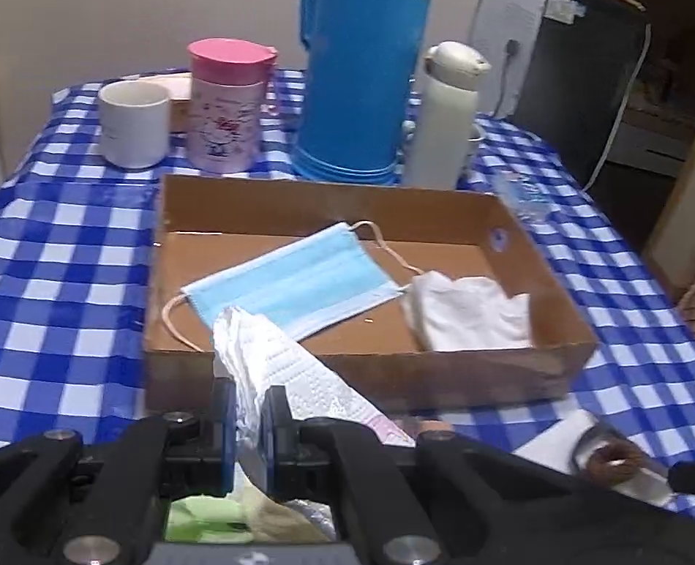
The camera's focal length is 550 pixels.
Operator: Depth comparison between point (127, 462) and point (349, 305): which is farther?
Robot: point (349, 305)
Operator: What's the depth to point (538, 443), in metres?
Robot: 0.387
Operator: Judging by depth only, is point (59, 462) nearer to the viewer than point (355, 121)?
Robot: yes
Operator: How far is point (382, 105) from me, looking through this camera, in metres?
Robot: 0.579
